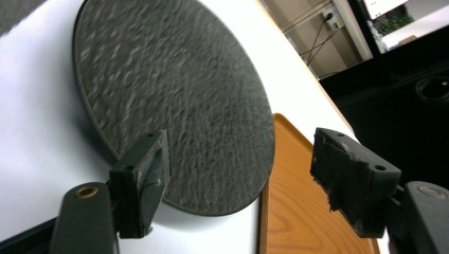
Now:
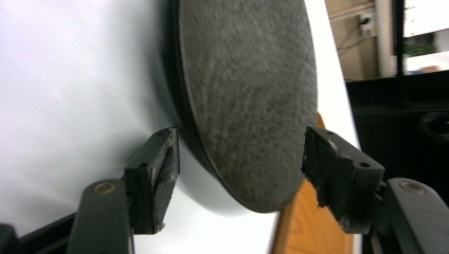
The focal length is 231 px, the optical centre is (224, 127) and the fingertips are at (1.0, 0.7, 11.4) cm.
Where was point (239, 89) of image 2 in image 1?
[171, 114]
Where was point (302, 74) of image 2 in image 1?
[245, 84]
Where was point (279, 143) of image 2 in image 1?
[232, 150]
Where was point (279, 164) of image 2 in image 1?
[236, 170]
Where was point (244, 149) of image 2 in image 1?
[187, 165]
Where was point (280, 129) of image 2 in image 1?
[230, 138]
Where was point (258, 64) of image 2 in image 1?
[190, 88]
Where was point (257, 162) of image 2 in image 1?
[207, 173]
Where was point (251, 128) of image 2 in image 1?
[193, 145]
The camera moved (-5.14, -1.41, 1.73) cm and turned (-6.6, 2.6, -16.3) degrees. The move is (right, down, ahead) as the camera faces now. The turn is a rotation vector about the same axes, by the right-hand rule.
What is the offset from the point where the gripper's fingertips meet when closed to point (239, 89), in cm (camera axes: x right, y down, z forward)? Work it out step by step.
Same point in image 1: (171, 114)
Lens distortion: small
Without the rotation = (171, 114) rotated by (6.6, -2.6, 16.3) degrees = (169, 71)
Parallax in x = 169 - 239 = -70 px
Pixels from centre = 169 - 224 = -55 px
Depth = (focal length * move right - pixels from centre * move ahead) / parallax = (231 * (-5.14) - (-55) * 1.73) / (-70) = (-1187.34 - (-95.15)) / (-70) = -1092.19 / (-70) = 15.6 cm
Right of the camera = (x - centre x) * depth / focal length = (239 - 224) * 15.6 / 231 = 1.0 cm
Down from the camera = (y - centre y) * depth / focal length = (89 - 127) * 15.6 / 231 = -2.6 cm
From the fingertips = (right, down, depth) - fingertips = (1.0, -2.6, 15.6) - (1.0, 0.7, 11.4) = (0.0, -3.3, 4.2) cm
Between the fingers? no
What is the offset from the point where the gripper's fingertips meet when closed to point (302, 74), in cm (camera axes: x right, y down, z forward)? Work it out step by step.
Same point in image 1: (245, 84)
Lens distortion: small
Without the rotation = (245, 84) rotated by (6.6, -2.6, 16.3) degrees = (250, 63)
Parallax in x = 250 - 302 = -52 px
Pixels from centre = 250 - 224 = 26 px
Depth = (focal length * move right - pixels from centre * move ahead) / parallax = (231 * (-5.14) - 26 * 1.73) / (-52) = (-1187.34 - 44.98) / (-52) = -1232.32 / (-52) = 23.7 cm
Right of the camera = (x - centre x) * depth / focal length = (302 - 224) * 23.7 / 231 = 8.0 cm
Down from the camera = (y - centre y) * depth / focal length = (74 - 127) * 23.7 / 231 = -5.4 cm
From the fingertips = (right, down, depth) - fingertips = (8.0, -5.4, 23.7) - (1.0, 0.7, 11.4) = (7.0, -6.1, 12.3) cm
Between the fingers? no
